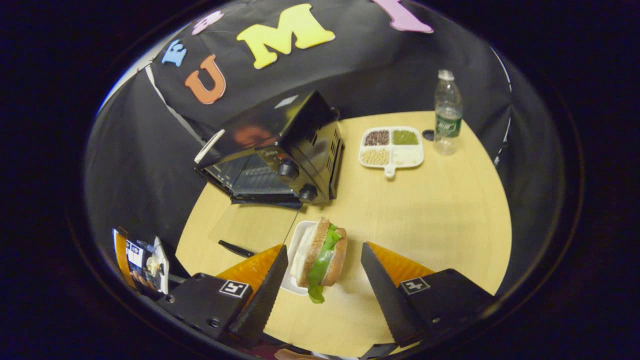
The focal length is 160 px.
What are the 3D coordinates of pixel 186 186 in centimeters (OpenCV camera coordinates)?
(-105.8, 3.1, 95.0)

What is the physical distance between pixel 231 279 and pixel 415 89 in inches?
27.48

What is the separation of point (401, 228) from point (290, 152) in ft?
0.779

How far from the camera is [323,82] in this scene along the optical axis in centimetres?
49.5

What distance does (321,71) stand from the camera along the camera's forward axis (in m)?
0.455

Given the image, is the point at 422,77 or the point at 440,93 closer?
the point at 440,93

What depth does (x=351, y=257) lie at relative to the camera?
25.8 cm

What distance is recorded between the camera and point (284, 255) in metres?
0.128

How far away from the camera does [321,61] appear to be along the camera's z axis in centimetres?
41.7

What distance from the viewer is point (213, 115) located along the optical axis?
2.168ft

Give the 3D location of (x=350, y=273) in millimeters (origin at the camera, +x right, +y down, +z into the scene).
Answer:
(51, 177, 238)

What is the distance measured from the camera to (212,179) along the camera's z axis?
399 mm

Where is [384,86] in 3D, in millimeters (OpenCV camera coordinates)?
(227, -395, 454)

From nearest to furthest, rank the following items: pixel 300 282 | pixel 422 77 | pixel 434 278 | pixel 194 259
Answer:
1. pixel 434 278
2. pixel 300 282
3. pixel 422 77
4. pixel 194 259

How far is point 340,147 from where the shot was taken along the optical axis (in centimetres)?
41.8

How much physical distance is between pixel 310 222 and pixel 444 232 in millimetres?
253

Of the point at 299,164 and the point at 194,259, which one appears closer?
the point at 299,164

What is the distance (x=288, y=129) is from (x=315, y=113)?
4.21 inches

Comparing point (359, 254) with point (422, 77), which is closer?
point (359, 254)

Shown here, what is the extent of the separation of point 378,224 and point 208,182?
1.511 ft

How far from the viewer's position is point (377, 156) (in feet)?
1.208

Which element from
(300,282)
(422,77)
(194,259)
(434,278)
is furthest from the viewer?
(194,259)

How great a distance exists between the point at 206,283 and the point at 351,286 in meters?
0.242
